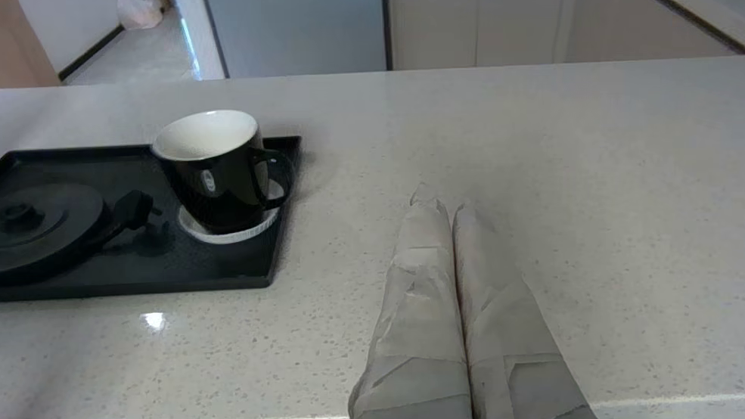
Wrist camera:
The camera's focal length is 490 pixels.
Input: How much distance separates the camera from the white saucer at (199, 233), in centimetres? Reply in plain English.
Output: From the viewpoint of this photo, the white saucer at (199, 233) is 44.6 cm away.
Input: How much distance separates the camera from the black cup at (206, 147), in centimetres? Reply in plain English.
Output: From the viewpoint of this photo, the black cup at (206, 147) is 43.5 cm away.
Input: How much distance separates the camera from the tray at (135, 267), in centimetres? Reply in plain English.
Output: From the viewpoint of this photo, the tray at (135, 267) is 42.4 cm away.
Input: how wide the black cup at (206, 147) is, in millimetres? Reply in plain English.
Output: To grasp the black cup at (206, 147), the gripper must open about 90 mm.
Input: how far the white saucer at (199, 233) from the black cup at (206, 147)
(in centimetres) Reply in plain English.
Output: The white saucer at (199, 233) and the black cup at (206, 147) sit about 7.7 cm from each other.
